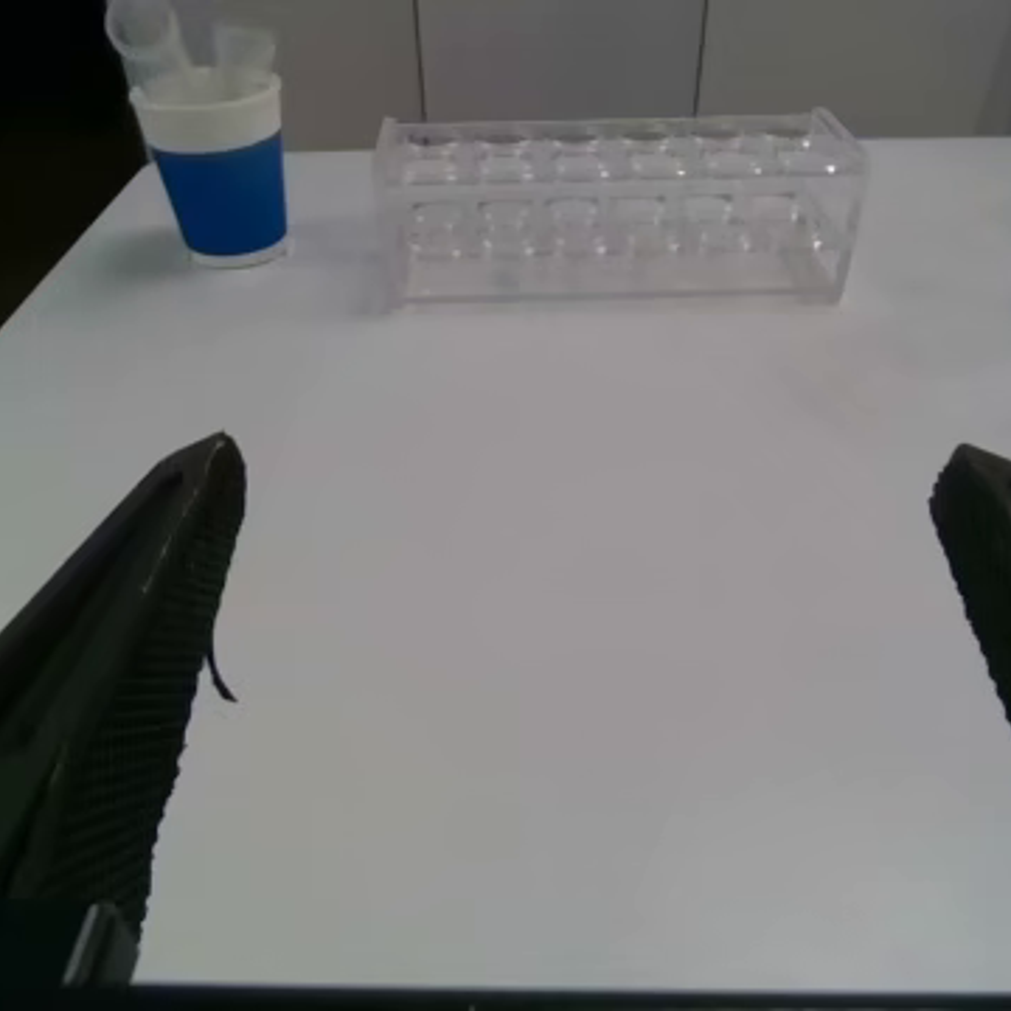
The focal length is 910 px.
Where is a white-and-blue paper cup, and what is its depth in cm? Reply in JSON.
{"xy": [212, 139], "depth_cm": 46.2}
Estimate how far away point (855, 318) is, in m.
0.453
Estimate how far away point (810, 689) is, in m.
0.280
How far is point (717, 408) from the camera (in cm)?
39.6
